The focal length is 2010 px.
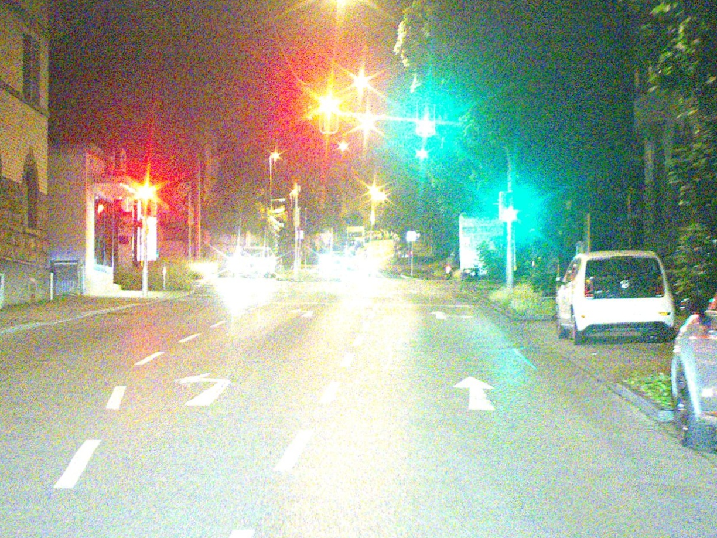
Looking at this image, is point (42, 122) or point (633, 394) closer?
point (633, 394)

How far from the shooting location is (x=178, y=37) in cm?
6577

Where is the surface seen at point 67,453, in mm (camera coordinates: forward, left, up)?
(14847, 2159, -1359)

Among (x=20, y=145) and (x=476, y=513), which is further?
(x=20, y=145)

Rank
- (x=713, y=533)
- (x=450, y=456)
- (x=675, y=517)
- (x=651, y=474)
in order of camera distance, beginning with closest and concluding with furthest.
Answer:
(x=713, y=533)
(x=675, y=517)
(x=651, y=474)
(x=450, y=456)

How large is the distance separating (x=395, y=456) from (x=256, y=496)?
265cm

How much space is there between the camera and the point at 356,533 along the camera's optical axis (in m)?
10.9

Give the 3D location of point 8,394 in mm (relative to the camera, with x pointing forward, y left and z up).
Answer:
(20397, 3567, -1272)

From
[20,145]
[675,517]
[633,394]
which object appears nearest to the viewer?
[675,517]

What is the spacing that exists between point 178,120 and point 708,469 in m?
52.6

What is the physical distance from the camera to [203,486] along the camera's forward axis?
12.9 meters

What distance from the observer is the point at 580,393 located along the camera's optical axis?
71.0 ft

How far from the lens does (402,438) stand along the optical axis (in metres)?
16.3

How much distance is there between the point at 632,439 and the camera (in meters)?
16.4

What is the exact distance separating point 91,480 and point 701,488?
3992 millimetres

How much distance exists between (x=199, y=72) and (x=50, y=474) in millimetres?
52154

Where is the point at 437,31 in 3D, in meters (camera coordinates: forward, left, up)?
(48.28, -1.90, 5.67)

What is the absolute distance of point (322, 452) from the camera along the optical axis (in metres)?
15.2

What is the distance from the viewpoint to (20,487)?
12694 mm

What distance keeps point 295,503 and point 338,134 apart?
47705mm

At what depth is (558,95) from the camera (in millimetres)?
47461

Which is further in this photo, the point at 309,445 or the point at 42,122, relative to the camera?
the point at 42,122

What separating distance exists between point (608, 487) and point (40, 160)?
115 feet
